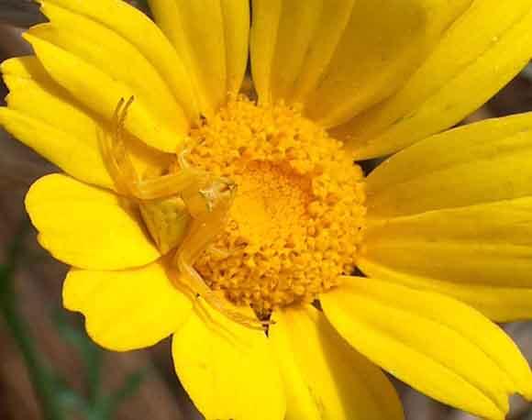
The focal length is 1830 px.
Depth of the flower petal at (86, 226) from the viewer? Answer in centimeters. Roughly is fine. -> 13 centimeters
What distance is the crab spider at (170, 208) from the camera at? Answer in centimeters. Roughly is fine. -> 13 centimeters
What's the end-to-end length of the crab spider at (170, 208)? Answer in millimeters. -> 18 millimeters
